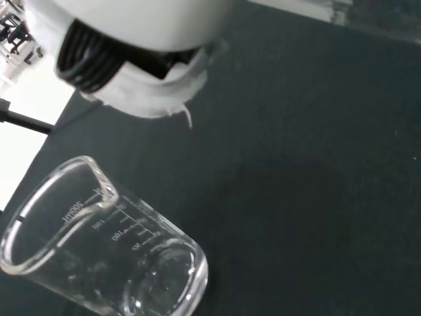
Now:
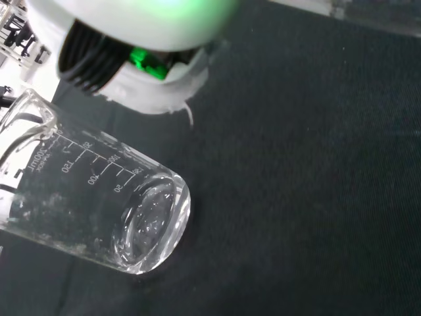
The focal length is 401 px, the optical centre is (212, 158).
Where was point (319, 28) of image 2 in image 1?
[345, 140]
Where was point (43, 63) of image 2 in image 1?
[32, 64]
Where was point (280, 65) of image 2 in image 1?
[306, 163]
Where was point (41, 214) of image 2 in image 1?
[84, 278]
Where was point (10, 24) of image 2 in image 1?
[6, 21]
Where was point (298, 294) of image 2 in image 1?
out of view
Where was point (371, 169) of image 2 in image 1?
[389, 290]
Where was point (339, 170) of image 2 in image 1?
[358, 282]
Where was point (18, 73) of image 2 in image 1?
[4, 69]
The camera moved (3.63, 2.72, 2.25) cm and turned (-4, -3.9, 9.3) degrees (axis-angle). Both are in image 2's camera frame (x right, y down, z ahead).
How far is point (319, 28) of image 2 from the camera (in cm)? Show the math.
Match in image 1: (345, 140)
Lens distortion: small
Without the rotation = (345, 140) rotated by (4, 3.9, -9.3) degrees = (370, 87)
Disparity in y = 87 - 28 = 59 px
Pixels from centre = 87 - 158 = -71 px
Depth = (focal length * move down - pixels from centre * move ahead) / disparity = (401 * 2.72 - (-71) * 2.25) / 59 = (1090.72 - (-159.75)) / 59 = 1250.47 / 59 = 21.2 cm
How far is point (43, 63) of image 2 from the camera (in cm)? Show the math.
Match in image 1: (32, 64)
Lens distortion: small
Without the rotation = (32, 64) rotated by (4, 3.9, -9.3) degrees = (46, 65)
Disparity in x = 46 - 43 = 3 px, too small to triangulate
Depth: about 591.8 cm
